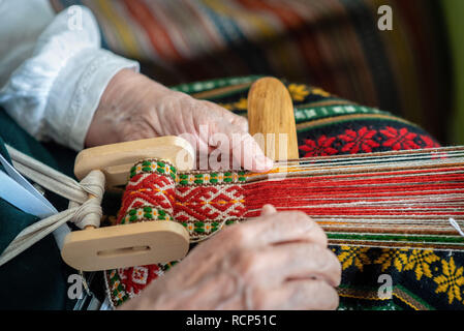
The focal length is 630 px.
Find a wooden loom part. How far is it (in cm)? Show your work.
Pixel: (132, 234)
Edge pixels: (111, 268), (149, 139)
Apparent size = sqrt((149 - 111)^2 + (268 - 139)^2) = 134 px
Real size ≈ 10.5 cm
Depth = focal length * real size / apparent size = 630 * 10.5 / 134 = 49.4 cm
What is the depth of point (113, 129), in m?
0.65
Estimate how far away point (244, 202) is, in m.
0.53
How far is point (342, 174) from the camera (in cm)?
52.9
